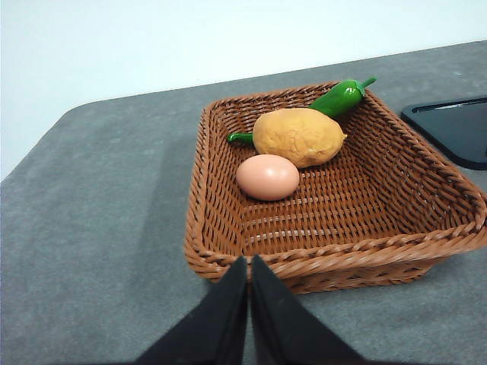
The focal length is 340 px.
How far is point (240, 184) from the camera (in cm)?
31.9
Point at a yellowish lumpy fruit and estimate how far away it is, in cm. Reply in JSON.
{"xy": [300, 134], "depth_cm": 33.4}
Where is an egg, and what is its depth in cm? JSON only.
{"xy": [266, 176], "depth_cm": 30.7}
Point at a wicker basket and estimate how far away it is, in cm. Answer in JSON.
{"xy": [370, 217], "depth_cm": 29.5}
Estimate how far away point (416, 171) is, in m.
0.277
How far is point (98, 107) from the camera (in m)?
0.667
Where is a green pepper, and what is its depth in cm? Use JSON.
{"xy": [347, 93], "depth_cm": 37.7}
